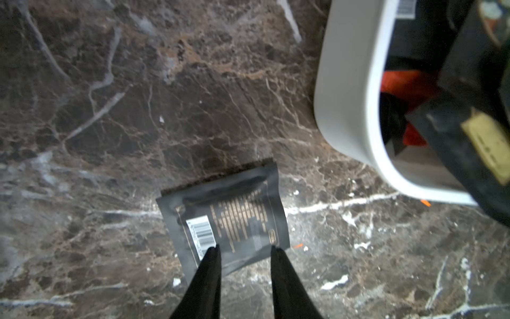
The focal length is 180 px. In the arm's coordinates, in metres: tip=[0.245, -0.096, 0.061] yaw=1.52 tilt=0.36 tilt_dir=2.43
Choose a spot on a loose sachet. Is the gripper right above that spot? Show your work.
Loose sachet: pixel (232, 212)
Spot straight below the gripper: (237, 214)
Gap right in the picture ≈ -0.004 m
Gap up in the picture ≈ 0.003 m
Picture right, in the arm's axes = (cos(yaw), sin(yaw)) = (cos(1.52), sin(1.52)) = (0.051, 0.999)
Picture up, in the arm's axes = (-sin(yaw), cos(yaw)) = (-0.999, 0.051)
Move = gap right · picture right + gap up · picture up = -0.004 · (0.051, 0.999) + 0.003 · (-0.999, 0.051) = (-0.003, -0.004) m
New position = tip + move = (0.245, -0.096) + (-0.003, -0.004) = (0.242, -0.100) m
Length of the move = √((-0.003)² + (-0.004)²) = 0.005 m
Lined up (within 0.02 m)? 0.005 < 0.02, so yes
